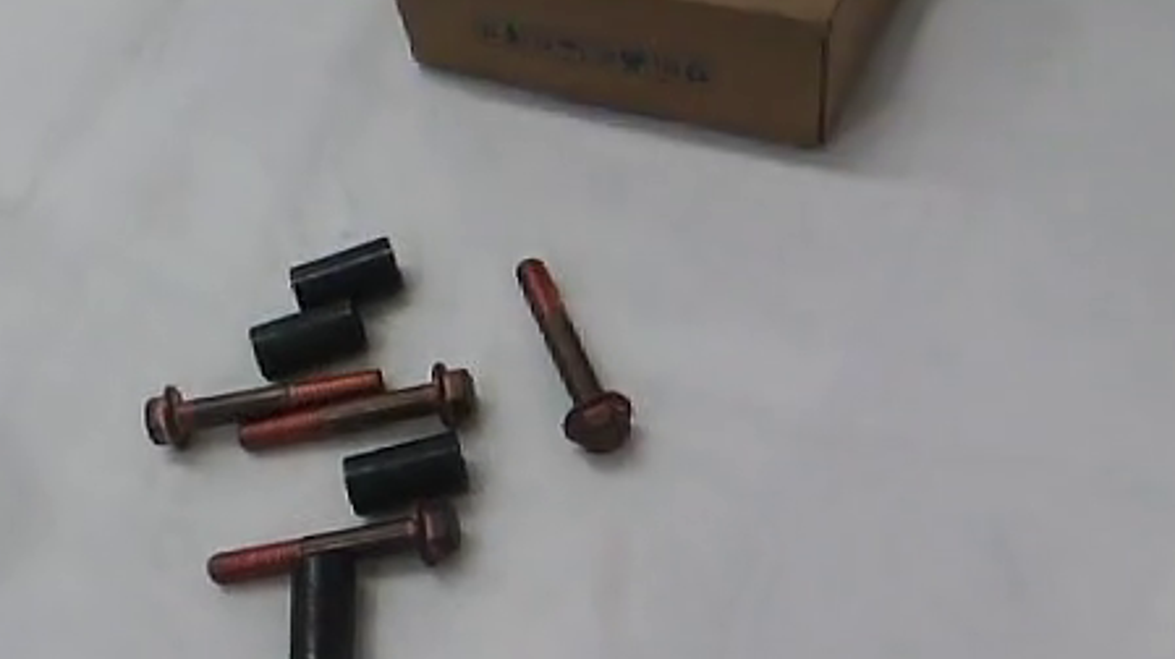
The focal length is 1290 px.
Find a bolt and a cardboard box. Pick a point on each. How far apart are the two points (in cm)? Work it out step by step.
Bolt: at (603, 419), depth: about 35.4 cm
Cardboard box: at (718, 24), depth: about 37.3 cm
Difference in the image plane: about 12.0 cm
Depth difference = 37.3 - 35.4 = 1.9 cm
Straight-line distance = sqrt(difference in the image plane^2 + depth difference^2) = sqrt(12.0^2 + 1.9^2) = 12.1 cm
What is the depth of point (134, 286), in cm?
42.8
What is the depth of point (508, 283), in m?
0.399
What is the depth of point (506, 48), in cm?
42.4
